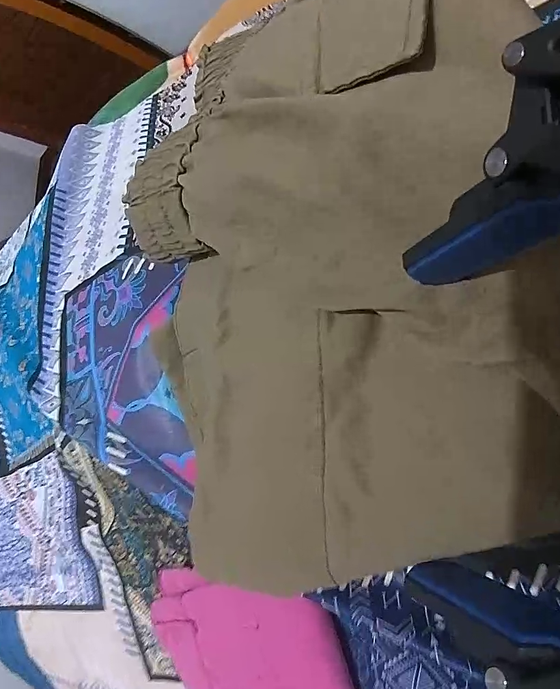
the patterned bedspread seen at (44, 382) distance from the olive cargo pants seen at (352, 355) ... 24.5 centimetres
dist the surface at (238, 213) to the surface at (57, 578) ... 41.0 centimetres
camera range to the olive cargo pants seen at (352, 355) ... 12.8 centimetres
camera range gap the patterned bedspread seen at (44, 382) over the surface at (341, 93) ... 14.0 centimetres
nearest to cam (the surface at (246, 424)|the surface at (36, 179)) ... the surface at (246, 424)
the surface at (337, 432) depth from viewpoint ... 12.5 centimetres
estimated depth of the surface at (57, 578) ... 34.8 centimetres
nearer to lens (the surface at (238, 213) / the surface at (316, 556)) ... the surface at (316, 556)
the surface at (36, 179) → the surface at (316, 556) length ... 239.6 centimetres
